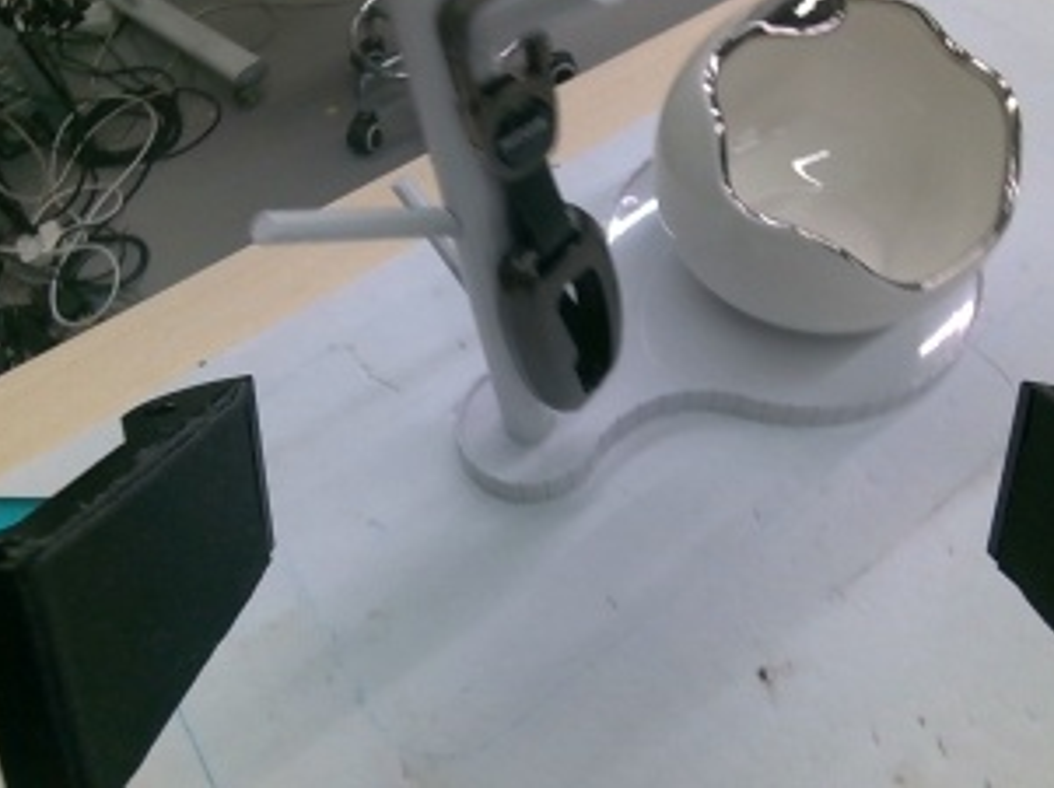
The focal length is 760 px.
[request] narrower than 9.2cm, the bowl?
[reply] No
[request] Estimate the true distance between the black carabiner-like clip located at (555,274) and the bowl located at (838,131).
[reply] Approximately 18.4cm
